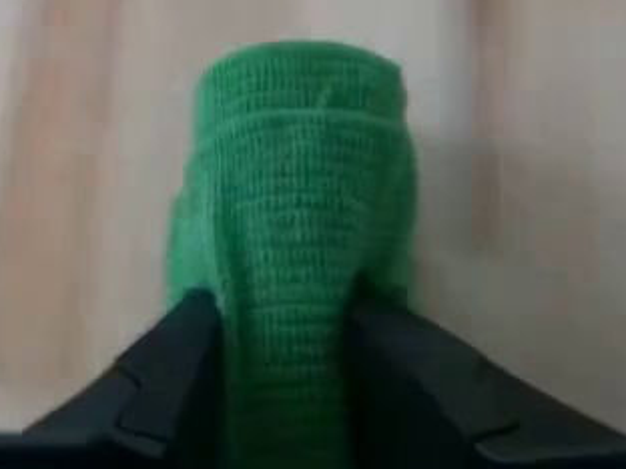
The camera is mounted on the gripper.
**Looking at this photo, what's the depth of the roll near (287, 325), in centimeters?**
About 9 cm.

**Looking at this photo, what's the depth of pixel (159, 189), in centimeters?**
About 13 cm.

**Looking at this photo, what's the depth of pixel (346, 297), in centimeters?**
About 9 cm.

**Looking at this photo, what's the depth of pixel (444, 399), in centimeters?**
About 7 cm.

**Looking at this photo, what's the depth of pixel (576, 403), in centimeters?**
About 11 cm.

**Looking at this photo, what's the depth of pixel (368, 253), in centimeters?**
About 10 cm.

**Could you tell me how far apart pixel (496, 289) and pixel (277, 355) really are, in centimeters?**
About 5 cm.

